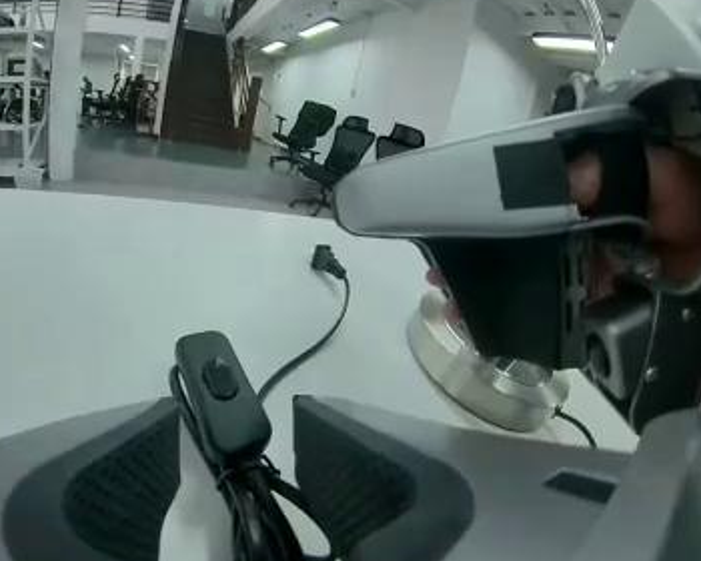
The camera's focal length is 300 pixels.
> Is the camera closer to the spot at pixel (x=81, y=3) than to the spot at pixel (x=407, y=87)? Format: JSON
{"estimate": true}
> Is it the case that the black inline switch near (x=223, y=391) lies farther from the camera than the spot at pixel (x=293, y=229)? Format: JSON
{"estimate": false}
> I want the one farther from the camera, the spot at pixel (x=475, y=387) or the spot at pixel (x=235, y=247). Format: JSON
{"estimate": "spot at pixel (x=235, y=247)"}
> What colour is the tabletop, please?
White
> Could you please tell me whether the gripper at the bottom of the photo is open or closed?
The gripper is partly open, with a black cable and its switch between the jaws.
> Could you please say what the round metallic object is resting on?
The white table
